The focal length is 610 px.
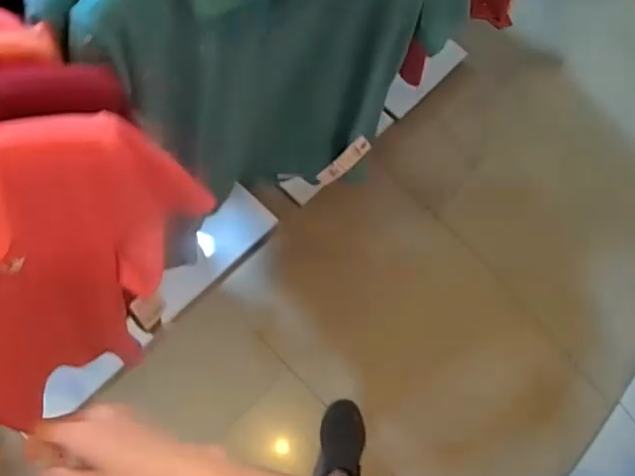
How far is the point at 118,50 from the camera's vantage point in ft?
1.38

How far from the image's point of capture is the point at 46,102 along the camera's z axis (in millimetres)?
342

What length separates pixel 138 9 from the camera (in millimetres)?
403

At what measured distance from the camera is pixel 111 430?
42.4 centimetres

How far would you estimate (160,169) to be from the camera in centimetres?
43.0
